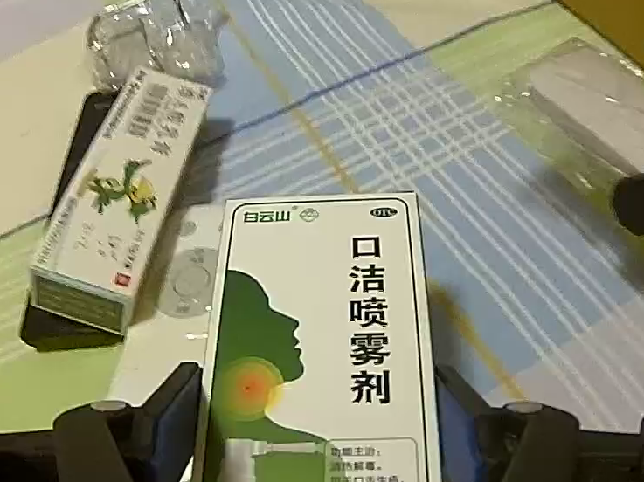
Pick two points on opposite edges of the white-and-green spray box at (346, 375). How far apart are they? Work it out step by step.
Actual span ≈ 5.2 cm
Endpoints: (204, 380), (433, 373)
Apparent span = √((433 − 204)² + (380 − 373)²) = 229 px
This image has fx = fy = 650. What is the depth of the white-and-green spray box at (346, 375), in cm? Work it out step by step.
Distance = focal length × actual span / apparent span = 650 × 5.2 / 229 = 14.8 cm
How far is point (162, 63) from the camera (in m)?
0.32
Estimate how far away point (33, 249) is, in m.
0.27
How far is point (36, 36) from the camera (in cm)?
40.9
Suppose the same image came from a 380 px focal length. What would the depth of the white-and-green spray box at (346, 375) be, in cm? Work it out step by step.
Distance = focal length × actual span / apparent span = 380 × 5.2 / 229 = 8.6 cm
